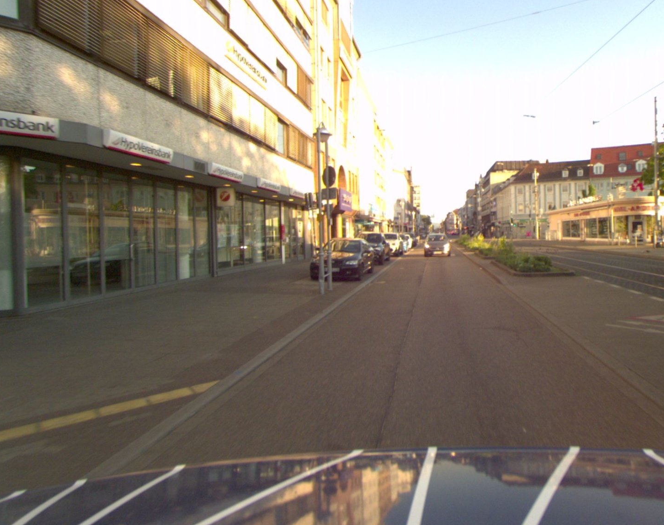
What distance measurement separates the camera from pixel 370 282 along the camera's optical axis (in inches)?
581

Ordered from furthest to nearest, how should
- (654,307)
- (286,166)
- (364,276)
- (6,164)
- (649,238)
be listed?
1. (649,238)
2. (286,166)
3. (364,276)
4. (6,164)
5. (654,307)

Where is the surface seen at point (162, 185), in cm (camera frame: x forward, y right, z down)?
(1282, -436, -213)

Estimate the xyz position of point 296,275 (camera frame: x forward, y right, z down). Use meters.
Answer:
(16.58, -1.10, 0.48)

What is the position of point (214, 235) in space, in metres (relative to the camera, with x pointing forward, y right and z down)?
(15.23, -3.61, -0.94)

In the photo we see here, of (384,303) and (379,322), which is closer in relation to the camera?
(379,322)

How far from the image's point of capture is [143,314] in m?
9.70

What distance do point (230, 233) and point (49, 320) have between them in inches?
406

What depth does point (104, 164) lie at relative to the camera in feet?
32.2

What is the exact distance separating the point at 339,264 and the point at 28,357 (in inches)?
321

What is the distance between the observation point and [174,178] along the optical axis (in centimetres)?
1181

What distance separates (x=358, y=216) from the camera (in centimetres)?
3833

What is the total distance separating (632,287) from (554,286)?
1.95 metres

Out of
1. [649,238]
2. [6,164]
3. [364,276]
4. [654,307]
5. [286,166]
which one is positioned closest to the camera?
[654,307]

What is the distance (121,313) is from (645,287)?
12168 mm

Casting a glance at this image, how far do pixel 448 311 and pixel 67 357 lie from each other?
19.8ft

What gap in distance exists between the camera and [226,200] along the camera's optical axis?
15.0m

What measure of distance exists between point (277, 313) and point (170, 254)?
215 inches

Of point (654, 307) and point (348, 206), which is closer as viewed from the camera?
point (654, 307)

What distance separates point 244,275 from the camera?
17.0 meters

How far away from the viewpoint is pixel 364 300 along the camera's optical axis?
11.0 metres

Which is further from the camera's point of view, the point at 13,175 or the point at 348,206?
the point at 348,206

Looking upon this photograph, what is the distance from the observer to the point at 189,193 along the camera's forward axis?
1516 centimetres
